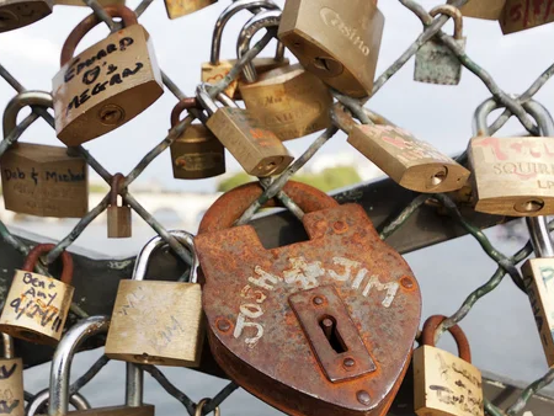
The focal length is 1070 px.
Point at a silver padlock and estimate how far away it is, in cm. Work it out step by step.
Pixel: (440, 53)
Opposite edges: (432, 83), (453, 6)
Size in pixels = sqrt((453 - 432)^2 + (83 - 6)^2) = 80 px
True size: about 3.3 cm
Distance = focal length * true size / size in pixels = 1070 * 3.3 / 80 = 44.1 cm
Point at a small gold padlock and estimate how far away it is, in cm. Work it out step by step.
Pixel: (105, 79)
Opposite edges: (65, 143), (139, 25)
Size in pixels = sqrt((139 - 65)^2 + (143 - 25)^2) = 139 px
True size: about 5.5 cm
Distance = focal length * true size / size in pixels = 1070 * 5.5 / 139 = 42.3 cm
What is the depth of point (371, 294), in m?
0.41
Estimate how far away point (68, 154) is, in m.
0.47
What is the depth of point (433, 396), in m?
0.43
